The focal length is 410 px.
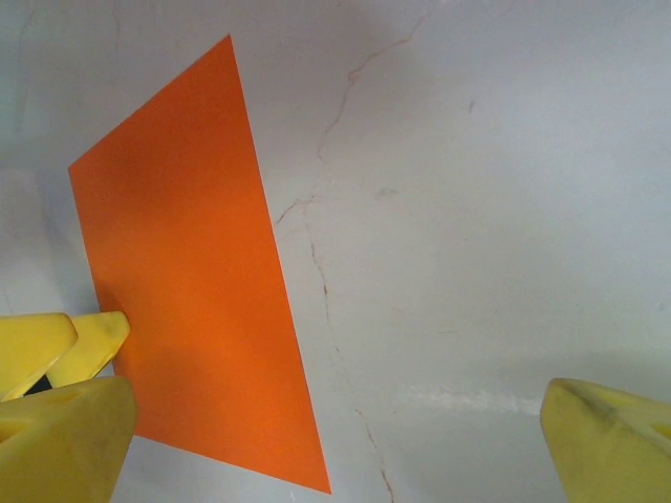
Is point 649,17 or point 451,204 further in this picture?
point 451,204

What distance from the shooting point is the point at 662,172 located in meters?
0.090

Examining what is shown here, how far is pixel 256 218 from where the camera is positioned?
0.573 feet

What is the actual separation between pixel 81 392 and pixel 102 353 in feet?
0.690

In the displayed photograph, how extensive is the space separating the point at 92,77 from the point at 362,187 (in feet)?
0.679

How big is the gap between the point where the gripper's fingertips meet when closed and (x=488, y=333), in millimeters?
52

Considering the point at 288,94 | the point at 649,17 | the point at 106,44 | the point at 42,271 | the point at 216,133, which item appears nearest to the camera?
the point at 649,17

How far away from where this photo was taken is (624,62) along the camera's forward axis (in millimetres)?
91

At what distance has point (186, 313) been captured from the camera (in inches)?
8.74

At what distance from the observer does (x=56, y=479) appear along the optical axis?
7.0cm

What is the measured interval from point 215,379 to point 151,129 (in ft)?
0.445

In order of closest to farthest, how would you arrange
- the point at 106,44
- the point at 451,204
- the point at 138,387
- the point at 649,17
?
the point at 649,17 < the point at 451,204 < the point at 106,44 < the point at 138,387

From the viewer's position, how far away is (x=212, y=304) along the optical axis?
8.06 inches

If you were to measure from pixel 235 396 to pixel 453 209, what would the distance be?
0.478ft

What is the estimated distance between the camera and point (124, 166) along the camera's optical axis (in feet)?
0.788

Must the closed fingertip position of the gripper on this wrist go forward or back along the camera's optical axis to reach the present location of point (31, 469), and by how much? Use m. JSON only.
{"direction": "back", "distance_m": 0.029}

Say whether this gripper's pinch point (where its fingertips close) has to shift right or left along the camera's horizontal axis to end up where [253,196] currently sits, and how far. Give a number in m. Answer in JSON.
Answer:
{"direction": "left", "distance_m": 0.035}

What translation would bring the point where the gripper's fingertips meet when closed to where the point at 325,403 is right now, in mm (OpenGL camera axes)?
(-4, -28, -72)

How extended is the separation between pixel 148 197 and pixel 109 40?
0.301 feet

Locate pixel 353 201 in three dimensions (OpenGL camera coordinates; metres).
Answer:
(0.007, 0.017, -0.143)

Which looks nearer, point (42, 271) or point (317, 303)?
point (317, 303)

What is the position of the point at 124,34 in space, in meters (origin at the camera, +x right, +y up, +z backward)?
(-0.112, 0.116, -0.218)

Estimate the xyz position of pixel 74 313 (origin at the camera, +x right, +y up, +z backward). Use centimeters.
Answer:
(-20.8, -5.0, -32.9)

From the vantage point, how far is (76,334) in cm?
18.4

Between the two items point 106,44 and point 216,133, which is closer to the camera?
point 216,133

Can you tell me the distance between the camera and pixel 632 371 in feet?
0.325

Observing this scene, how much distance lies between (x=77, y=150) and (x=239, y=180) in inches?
6.73
